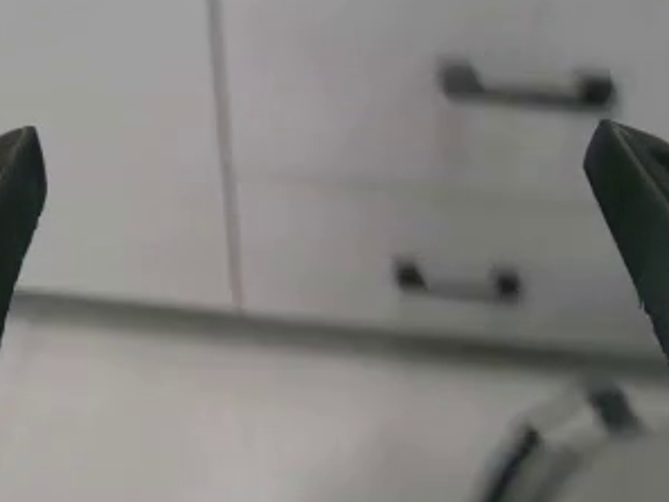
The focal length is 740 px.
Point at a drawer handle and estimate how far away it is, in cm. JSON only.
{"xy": [591, 93], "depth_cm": 40.0}
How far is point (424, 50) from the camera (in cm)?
40.4
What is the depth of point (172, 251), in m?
0.60
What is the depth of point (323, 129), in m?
0.47
